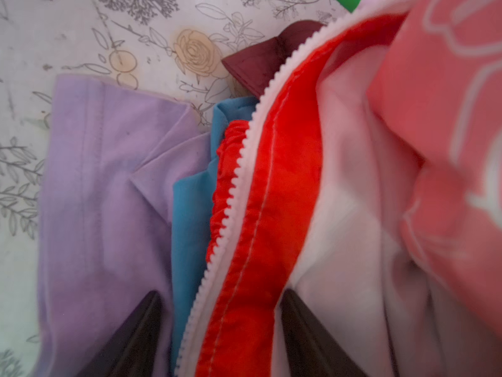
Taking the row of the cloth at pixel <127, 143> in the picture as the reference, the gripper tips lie below it.
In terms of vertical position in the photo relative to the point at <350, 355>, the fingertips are further up.
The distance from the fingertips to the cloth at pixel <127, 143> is 8.3 cm.
